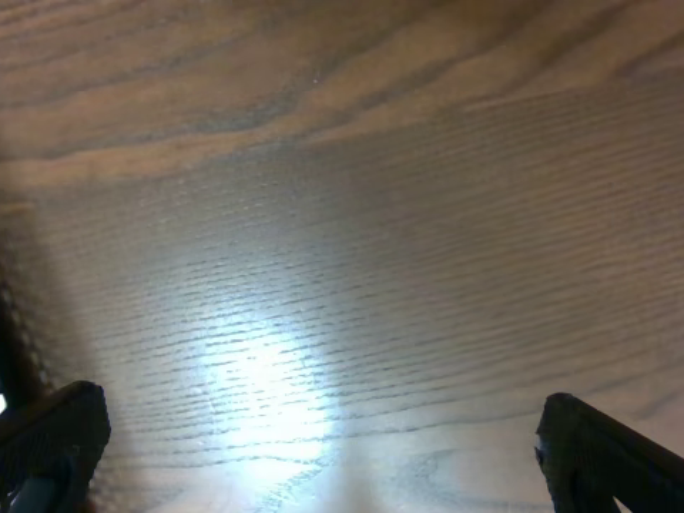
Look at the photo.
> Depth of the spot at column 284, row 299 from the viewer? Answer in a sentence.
In camera coordinates, the spot at column 284, row 299 has a depth of 24.0 cm.
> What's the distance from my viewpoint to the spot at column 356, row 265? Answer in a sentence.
The estimated depth of the spot at column 356, row 265 from the camera is 23.5 cm.
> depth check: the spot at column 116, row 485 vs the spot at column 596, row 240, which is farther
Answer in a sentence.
Depth comparison of the spot at column 116, row 485 and the spot at column 596, row 240: the farther is the spot at column 116, row 485.
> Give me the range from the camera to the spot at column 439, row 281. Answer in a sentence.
The depth of the spot at column 439, row 281 is 23.7 cm.
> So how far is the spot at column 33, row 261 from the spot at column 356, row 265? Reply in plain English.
Straight-line distance, the spot at column 33, row 261 to the spot at column 356, row 265: 16.9 cm.
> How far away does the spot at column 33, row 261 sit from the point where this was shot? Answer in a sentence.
The depth of the spot at column 33, row 261 is 23.4 cm.
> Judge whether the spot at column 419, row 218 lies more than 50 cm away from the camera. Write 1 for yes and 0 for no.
0
